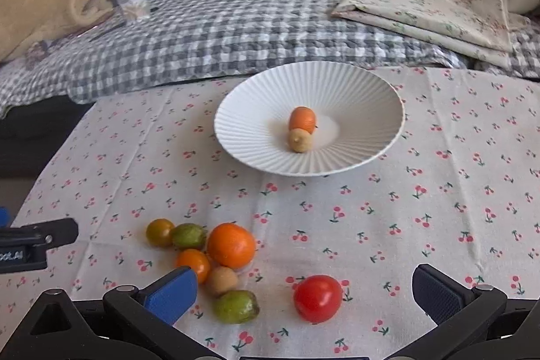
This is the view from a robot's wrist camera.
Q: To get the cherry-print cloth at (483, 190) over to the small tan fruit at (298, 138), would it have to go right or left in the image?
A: Left.
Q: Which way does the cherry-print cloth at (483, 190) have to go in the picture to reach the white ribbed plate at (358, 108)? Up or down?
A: Up.
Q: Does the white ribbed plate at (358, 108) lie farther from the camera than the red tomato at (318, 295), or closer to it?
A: Farther.
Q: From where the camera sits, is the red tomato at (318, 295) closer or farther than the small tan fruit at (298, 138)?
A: Closer.
